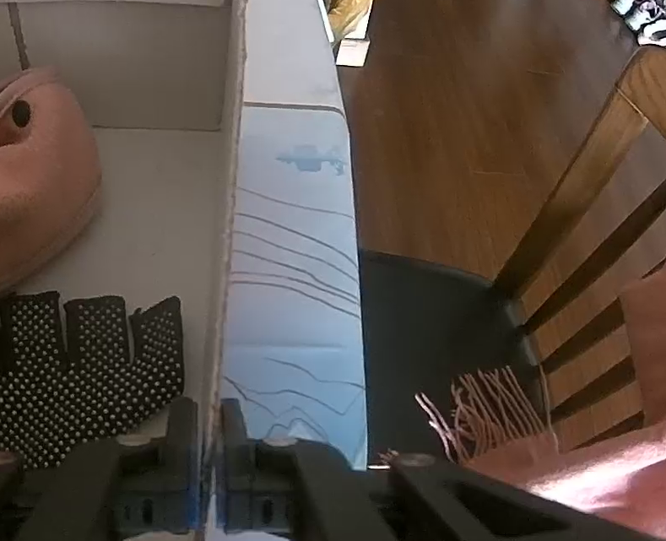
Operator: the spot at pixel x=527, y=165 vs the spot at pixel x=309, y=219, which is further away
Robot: The spot at pixel x=527, y=165.
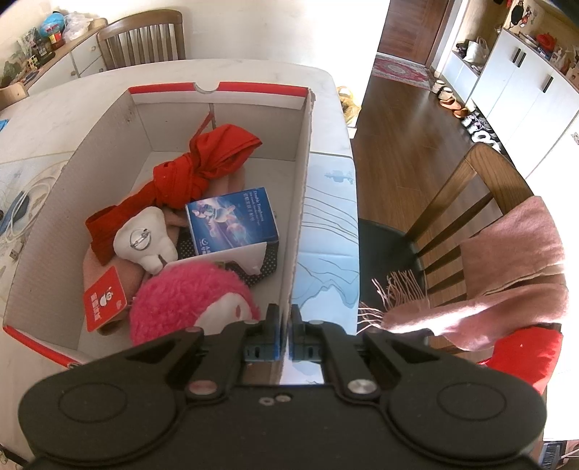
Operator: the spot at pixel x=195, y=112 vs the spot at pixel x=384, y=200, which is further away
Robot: The spot at pixel x=384, y=200.
